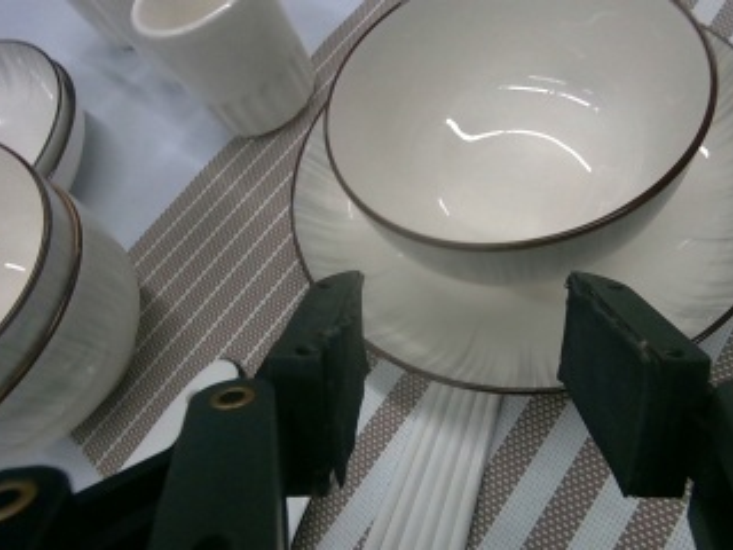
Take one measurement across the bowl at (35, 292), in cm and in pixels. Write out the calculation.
Actual size: about 9.7 cm
Opposite edges: (36, 173), (36, 448)
Size in pixels = 448 - 173 = 275 px
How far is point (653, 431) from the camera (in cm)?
7.0
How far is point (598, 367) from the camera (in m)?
0.083
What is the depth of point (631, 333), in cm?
7.5
